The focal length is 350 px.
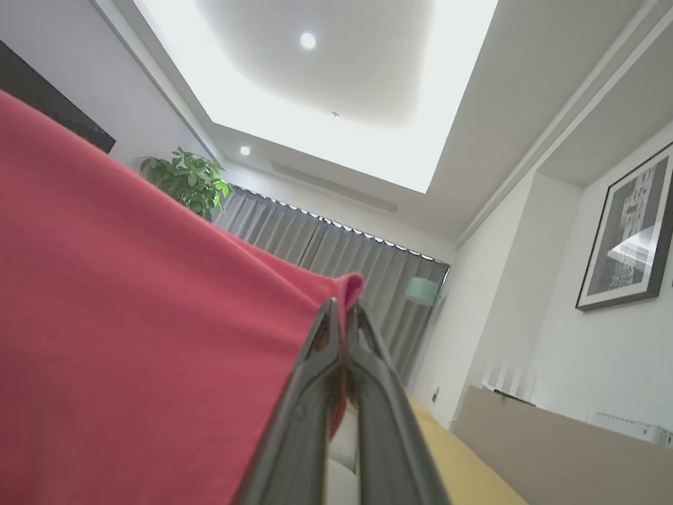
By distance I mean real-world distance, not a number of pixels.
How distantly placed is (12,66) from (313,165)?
2328 mm

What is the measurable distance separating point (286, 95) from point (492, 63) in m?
1.72

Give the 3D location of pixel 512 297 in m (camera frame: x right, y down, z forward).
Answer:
(0.905, 0.232, 1.740)

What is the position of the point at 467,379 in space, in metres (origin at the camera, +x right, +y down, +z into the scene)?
(0.646, 0.624, 1.647)

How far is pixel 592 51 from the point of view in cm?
154.7

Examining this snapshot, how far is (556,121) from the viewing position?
5.855 feet

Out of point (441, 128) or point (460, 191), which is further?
point (460, 191)

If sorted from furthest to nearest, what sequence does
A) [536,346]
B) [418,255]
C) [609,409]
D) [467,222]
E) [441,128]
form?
[418,255]
[467,222]
[441,128]
[536,346]
[609,409]

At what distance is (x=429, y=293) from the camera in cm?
311.8

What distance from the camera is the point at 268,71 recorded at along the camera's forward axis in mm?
2823

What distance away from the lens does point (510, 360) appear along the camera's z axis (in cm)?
162.5

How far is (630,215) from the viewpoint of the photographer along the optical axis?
1.29m

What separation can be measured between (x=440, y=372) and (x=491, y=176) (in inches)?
58.20

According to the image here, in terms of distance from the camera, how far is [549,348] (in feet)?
5.00

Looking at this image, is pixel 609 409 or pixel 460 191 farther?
pixel 460 191

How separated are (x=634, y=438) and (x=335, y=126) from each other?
2.94m

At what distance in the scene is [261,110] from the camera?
3335mm

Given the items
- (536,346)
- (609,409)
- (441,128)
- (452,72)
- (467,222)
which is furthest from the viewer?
(467,222)

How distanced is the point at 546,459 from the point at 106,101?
3.29m

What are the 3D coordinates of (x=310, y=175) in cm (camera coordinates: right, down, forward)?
(-28.6, -83.2, 384.5)

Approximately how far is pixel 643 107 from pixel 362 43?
1.55 metres

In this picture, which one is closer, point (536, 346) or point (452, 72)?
point (536, 346)

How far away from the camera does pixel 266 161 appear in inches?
157.15
